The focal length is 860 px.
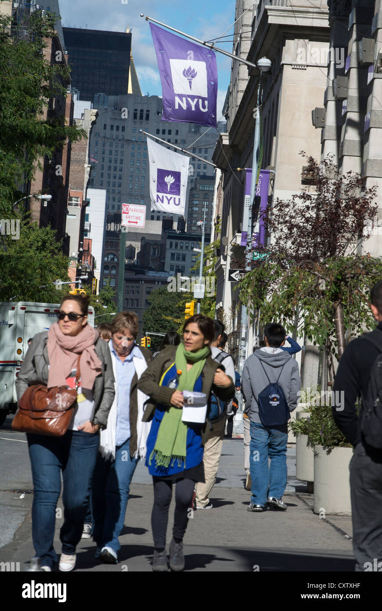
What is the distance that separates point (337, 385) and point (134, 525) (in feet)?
14.7

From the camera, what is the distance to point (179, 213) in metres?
35.5

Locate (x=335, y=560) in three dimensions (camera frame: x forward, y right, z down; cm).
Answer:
(688, 115, 203)

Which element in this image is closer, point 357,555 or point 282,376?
point 357,555

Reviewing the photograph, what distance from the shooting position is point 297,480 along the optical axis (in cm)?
1356

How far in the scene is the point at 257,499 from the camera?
979 centimetres

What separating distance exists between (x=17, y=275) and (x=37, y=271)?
16.6ft

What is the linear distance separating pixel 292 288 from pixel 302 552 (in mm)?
3806

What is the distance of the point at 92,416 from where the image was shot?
5867 mm

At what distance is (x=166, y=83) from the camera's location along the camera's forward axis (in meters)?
25.9

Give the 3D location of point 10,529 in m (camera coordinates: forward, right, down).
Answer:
(8.01, -1.67, 2.07)

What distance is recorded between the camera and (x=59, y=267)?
5206 cm

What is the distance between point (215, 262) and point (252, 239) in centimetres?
5139

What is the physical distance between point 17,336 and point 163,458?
53.9ft

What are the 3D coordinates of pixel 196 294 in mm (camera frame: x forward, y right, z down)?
(51062, 351, -663)

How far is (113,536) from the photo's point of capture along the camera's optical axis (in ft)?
21.3

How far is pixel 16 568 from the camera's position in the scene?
19.2 feet

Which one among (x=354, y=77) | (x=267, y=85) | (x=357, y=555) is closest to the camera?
(x=357, y=555)

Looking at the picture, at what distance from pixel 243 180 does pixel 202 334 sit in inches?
1686

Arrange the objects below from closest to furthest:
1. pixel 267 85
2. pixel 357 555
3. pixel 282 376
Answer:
pixel 357 555 < pixel 282 376 < pixel 267 85

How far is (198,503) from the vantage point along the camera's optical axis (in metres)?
9.84
